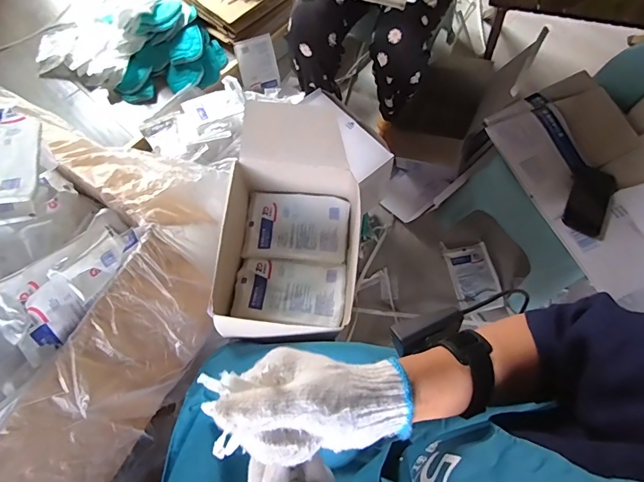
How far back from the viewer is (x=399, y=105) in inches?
42.40

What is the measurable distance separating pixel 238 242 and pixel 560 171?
0.73 meters

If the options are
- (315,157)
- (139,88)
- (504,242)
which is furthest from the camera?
(139,88)

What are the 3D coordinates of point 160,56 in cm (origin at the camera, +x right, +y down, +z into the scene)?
(-50.9, -58.2, 124.3)

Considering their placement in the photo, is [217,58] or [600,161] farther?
[217,58]

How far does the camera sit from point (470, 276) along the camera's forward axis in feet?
3.69

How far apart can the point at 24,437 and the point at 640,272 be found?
3.546 feet

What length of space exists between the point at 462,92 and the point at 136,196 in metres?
1.06

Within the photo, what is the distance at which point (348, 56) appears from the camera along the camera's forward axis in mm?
1412

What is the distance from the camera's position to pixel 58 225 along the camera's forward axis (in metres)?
0.58

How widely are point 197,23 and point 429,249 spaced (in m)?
1.02

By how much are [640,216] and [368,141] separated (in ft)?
1.95

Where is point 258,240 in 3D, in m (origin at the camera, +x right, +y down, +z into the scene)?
(-0.115, -0.001, 0.714)

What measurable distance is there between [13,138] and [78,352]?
32.5 centimetres

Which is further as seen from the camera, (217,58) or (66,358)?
(217,58)

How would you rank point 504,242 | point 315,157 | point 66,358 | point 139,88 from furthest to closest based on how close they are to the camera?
point 139,88 > point 504,242 > point 315,157 > point 66,358

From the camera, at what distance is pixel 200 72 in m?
1.23

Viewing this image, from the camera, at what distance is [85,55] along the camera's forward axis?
125.2 cm

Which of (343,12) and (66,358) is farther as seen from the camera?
(343,12)

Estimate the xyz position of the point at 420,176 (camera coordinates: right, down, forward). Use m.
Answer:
(0.309, -0.203, 1.236)

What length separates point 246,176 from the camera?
0.69m

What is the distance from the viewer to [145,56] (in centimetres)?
123.2

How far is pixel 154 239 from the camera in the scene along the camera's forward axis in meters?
0.59
